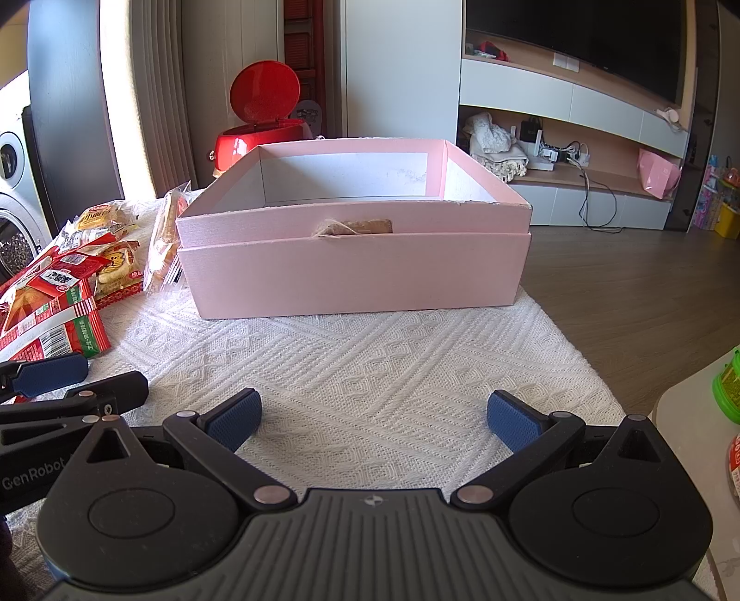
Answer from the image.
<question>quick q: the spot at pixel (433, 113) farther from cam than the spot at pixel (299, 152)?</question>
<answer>Yes</answer>
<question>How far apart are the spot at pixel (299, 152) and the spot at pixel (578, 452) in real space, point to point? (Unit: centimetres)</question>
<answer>34.0cm</answer>
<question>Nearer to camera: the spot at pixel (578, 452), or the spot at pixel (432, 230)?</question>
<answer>The spot at pixel (578, 452)</answer>
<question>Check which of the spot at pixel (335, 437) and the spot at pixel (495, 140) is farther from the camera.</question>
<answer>The spot at pixel (495, 140)</answer>
